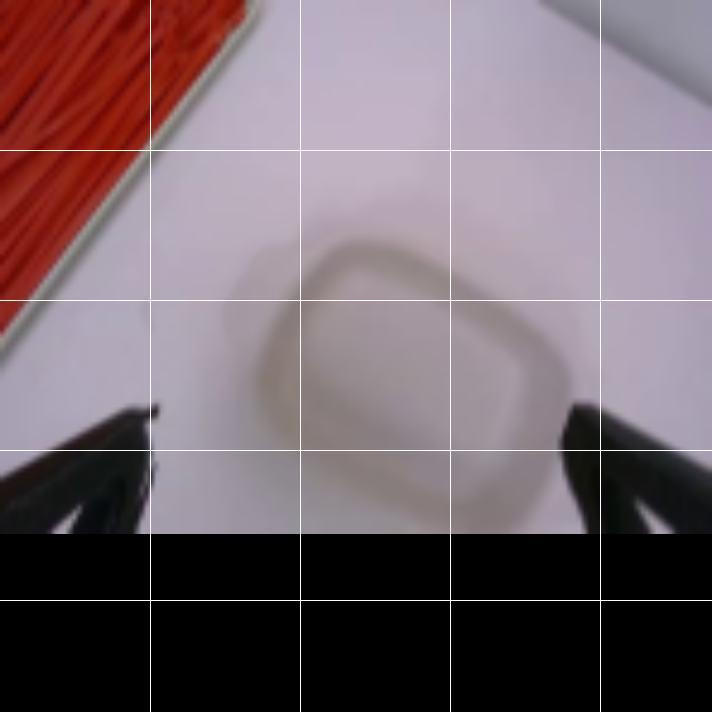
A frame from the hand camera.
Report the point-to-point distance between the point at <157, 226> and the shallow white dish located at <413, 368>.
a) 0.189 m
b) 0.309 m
a
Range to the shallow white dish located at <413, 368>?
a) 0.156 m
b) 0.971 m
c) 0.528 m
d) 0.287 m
d
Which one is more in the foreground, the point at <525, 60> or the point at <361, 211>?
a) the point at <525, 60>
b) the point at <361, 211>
b
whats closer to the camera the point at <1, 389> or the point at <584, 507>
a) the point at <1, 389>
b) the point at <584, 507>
b
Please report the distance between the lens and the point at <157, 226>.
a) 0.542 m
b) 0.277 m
b
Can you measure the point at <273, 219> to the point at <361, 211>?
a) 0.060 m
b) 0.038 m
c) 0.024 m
a
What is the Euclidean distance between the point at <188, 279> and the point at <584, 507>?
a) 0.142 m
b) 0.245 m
b
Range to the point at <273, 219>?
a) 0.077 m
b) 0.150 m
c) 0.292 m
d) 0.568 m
c
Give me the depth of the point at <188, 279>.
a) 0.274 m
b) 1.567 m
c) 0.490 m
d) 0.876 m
a
